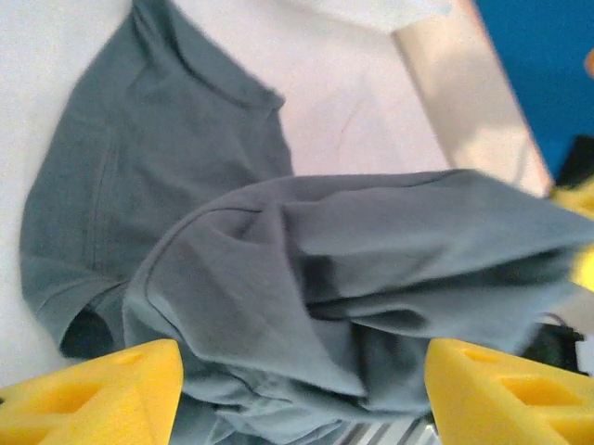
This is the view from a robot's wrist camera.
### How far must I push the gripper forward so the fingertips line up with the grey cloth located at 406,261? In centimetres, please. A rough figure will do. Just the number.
4

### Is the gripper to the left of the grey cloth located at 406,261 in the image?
Yes.

